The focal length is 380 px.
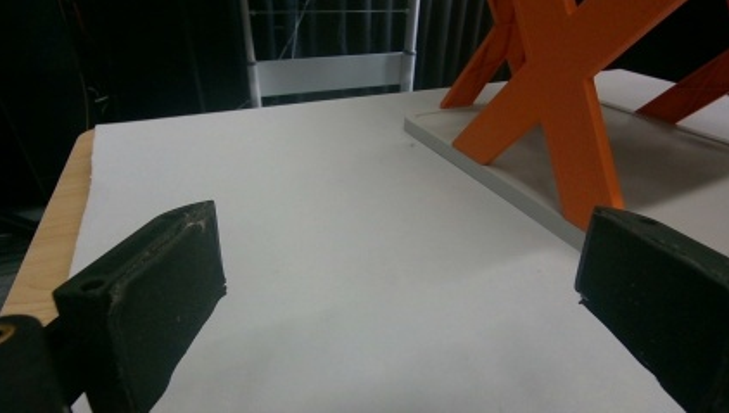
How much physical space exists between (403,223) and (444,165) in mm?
88

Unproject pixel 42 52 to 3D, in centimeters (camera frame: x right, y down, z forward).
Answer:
(-96.8, -46.2, 111.9)

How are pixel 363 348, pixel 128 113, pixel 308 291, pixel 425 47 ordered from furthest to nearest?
pixel 425 47
pixel 128 113
pixel 308 291
pixel 363 348

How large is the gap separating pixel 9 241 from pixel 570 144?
1575 mm

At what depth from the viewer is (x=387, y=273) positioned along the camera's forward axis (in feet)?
0.615

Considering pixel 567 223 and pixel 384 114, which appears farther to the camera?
pixel 384 114

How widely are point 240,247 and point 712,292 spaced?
7.41 inches

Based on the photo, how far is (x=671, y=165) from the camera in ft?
0.930

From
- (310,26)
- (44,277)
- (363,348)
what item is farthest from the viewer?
(310,26)

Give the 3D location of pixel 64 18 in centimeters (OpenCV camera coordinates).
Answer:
(-89.9, -56.5, 111.7)

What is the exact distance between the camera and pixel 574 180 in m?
0.199

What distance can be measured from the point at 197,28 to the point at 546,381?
76.48 inches

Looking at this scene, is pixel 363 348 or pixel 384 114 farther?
pixel 384 114

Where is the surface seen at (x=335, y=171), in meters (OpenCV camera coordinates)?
(-0.021, -0.025, 0.276)

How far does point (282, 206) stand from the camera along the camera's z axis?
237 mm

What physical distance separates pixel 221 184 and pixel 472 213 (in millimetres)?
169

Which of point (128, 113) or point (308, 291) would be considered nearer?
point (308, 291)

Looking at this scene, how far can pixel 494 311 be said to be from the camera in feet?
0.551

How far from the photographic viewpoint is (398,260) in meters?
0.196

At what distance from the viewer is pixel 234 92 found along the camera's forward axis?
6.094ft

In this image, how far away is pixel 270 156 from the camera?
0.296m

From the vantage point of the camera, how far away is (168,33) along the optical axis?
163.6 centimetres

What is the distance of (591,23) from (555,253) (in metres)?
0.115
